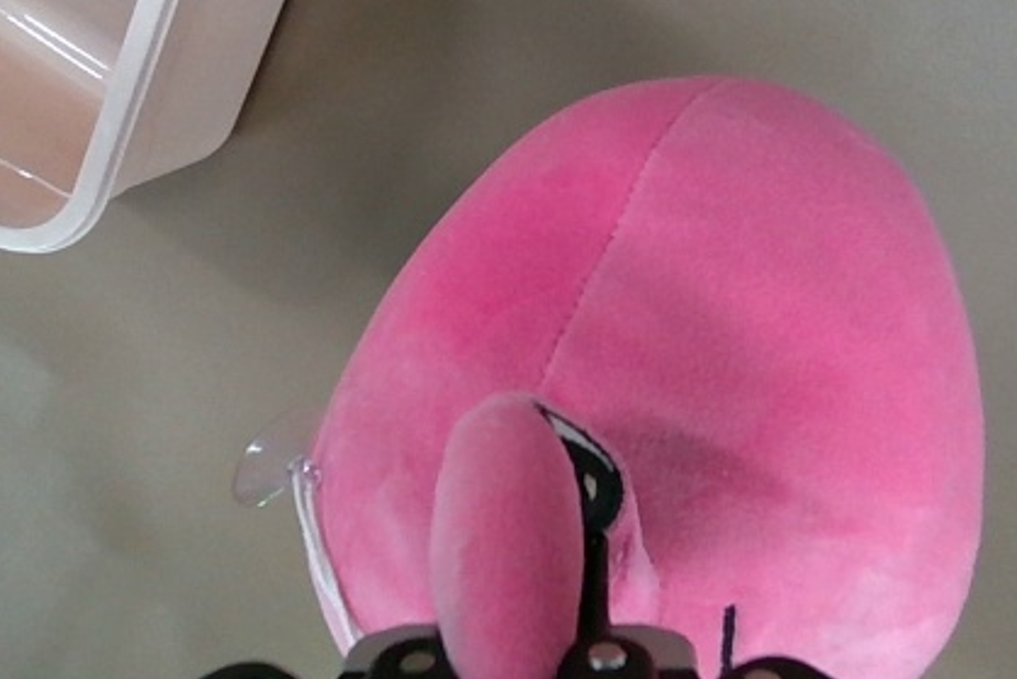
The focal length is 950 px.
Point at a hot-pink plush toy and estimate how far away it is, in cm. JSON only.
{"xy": [697, 271], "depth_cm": 18.4}
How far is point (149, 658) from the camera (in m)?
0.72
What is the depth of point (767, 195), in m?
0.19
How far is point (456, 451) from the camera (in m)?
0.15
